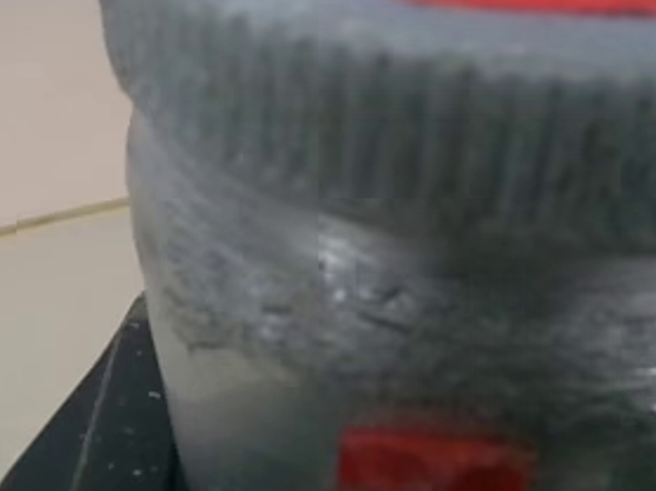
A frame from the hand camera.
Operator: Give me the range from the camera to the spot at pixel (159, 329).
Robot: That's 6.0 cm.
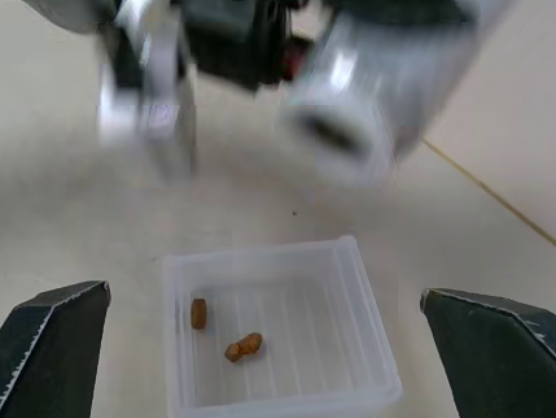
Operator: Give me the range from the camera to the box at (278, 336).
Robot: That's 28.4 cm.
